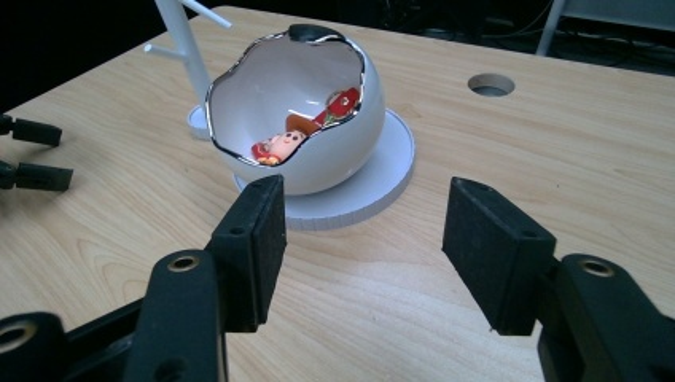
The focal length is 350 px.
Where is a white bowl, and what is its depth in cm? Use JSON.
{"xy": [301, 64], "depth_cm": 30.2}
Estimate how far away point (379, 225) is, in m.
0.270
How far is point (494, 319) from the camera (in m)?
0.079
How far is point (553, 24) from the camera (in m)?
1.338
